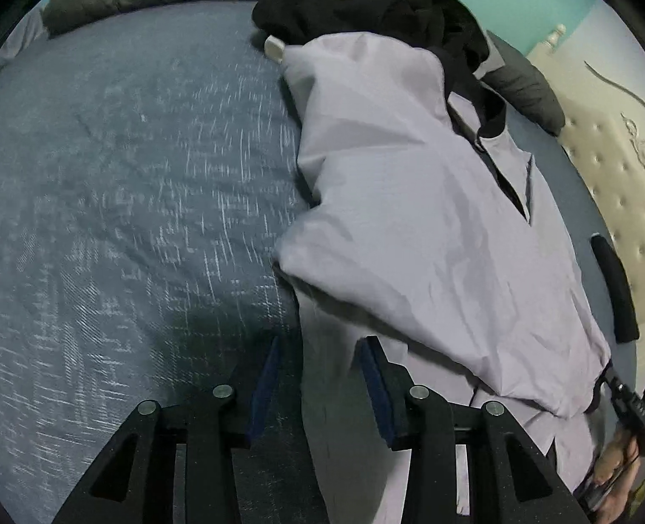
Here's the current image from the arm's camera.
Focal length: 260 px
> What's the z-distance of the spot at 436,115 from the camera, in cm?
23.0
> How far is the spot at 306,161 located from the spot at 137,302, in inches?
4.7
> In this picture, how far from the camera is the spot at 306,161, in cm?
14.4
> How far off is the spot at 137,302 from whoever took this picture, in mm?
96
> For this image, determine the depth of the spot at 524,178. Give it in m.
0.290
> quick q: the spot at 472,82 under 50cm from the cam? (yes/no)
Yes.
